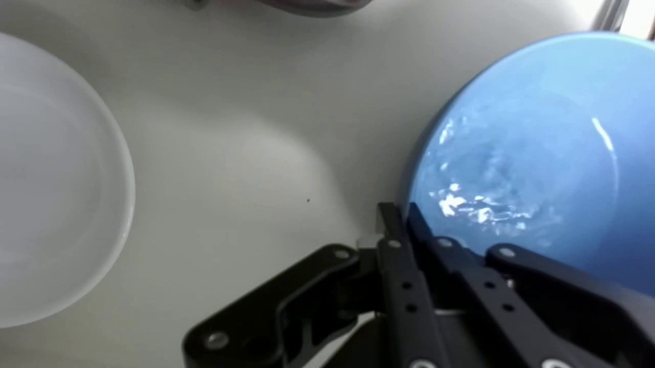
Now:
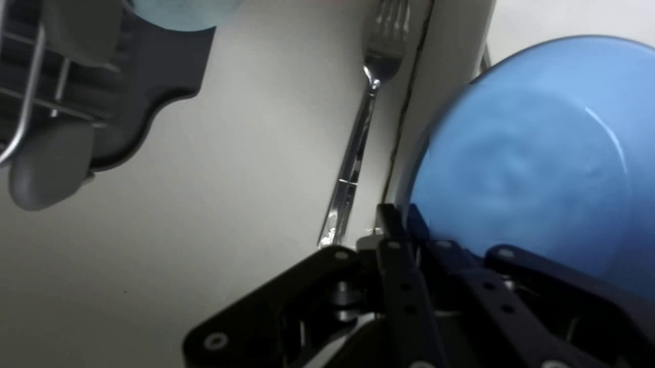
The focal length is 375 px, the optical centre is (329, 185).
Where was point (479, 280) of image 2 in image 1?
on the gripper
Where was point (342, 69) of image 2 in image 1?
out of view
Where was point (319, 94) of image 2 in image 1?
out of view
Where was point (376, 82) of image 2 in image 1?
out of view
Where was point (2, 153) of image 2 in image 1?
out of view
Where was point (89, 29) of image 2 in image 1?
out of view
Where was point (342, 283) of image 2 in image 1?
on the gripper
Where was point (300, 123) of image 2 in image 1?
out of view
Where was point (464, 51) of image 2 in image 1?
out of view
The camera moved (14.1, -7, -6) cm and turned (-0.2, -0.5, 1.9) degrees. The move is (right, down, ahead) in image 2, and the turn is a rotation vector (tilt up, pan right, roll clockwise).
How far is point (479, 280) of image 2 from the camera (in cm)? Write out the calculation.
In image 1: it moves with the camera, so can't triangulate
Depth ~ 10.0 cm
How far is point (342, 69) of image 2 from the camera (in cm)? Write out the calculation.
In image 1: out of view, so can't triangulate
Depth ~ 26.8 cm
